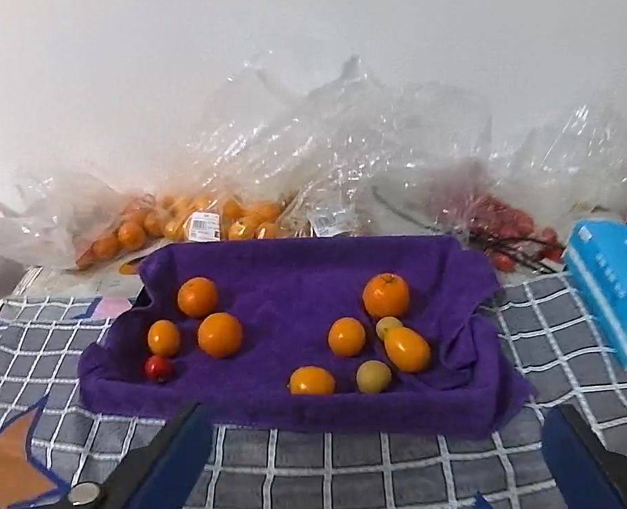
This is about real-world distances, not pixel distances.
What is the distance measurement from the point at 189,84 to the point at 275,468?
476mm

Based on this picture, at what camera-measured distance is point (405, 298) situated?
37.6cm

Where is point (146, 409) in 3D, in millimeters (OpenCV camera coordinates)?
(-143, 124, 320)

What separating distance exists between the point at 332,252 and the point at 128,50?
0.400 meters

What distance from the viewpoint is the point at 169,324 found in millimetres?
381

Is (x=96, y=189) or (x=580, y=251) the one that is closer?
(x=580, y=251)

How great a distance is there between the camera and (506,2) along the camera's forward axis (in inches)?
16.78

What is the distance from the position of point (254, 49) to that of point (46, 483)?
0.521 meters

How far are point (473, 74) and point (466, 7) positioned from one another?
0.298 feet

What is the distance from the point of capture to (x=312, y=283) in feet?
1.459

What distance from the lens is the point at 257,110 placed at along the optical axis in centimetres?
48.0

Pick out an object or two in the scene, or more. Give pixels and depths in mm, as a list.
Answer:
- purple towel-lined tray (273, 413): 302 mm

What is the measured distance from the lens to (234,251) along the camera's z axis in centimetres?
46.9

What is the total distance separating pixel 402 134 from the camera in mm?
393

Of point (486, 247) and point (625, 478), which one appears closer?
point (625, 478)

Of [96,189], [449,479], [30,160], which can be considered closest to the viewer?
[449,479]

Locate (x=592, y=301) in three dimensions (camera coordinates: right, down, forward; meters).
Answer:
(0.266, 0.042, 0.347)

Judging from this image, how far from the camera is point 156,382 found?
1.168 ft
